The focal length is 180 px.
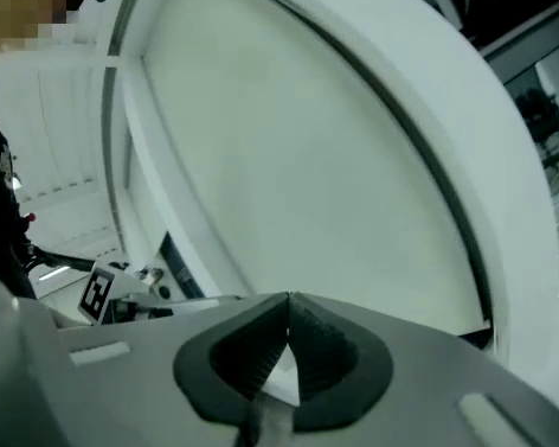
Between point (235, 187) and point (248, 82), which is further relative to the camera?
point (235, 187)

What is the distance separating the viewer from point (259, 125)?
431 millimetres

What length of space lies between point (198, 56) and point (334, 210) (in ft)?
2.424

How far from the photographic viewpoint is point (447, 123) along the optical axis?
0.414 ft

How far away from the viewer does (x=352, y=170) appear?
1.110 feet

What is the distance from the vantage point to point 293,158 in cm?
40.9

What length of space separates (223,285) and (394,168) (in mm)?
698

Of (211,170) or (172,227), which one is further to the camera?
(172,227)

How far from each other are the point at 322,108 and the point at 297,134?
0.269 feet

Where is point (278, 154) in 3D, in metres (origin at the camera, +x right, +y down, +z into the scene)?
(-0.003, -0.173, 0.429)

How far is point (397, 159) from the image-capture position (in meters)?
0.281

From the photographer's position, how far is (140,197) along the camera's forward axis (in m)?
1.626

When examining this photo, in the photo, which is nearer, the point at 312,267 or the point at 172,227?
the point at 312,267

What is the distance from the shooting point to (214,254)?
722 millimetres

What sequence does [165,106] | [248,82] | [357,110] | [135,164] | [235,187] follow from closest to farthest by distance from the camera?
[357,110] → [248,82] → [235,187] → [165,106] → [135,164]

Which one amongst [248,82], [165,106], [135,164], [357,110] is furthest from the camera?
[135,164]

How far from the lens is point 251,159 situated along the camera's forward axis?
48.7 centimetres

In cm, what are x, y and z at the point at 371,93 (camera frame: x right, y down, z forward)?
(17.3, -24.8, 26.3)

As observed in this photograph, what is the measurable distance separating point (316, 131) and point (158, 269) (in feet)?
7.648

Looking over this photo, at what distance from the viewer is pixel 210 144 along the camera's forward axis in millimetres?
578

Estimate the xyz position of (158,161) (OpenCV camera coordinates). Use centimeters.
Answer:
(-56.0, -27.1, 70.8)

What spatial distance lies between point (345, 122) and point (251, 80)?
292 mm

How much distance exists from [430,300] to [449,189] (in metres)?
0.254
